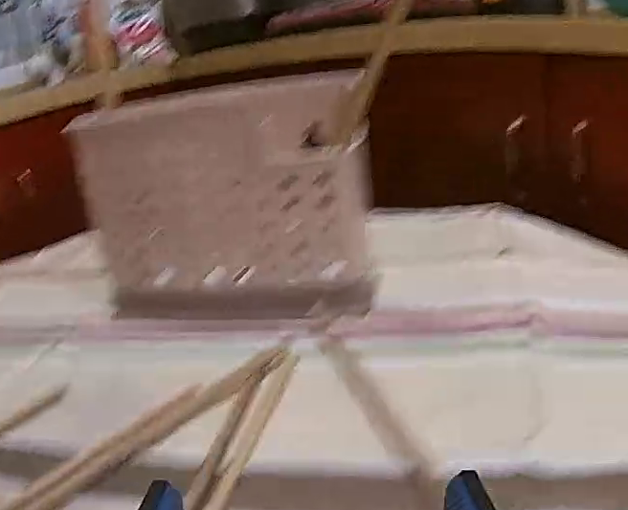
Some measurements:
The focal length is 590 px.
the spot at pixel (575, 476)–the single blurred chopstick at (377, 411) distance:
10.1 cm
the spot at pixel (168, 458) depth value:
25.9 cm
est. distance the spot at pixel (594, 155) to the spot at pixel (78, 321):
57.4 cm
real distance the spot at pixel (120, 30) to the spot at pixel (334, 304):
121.2 cm
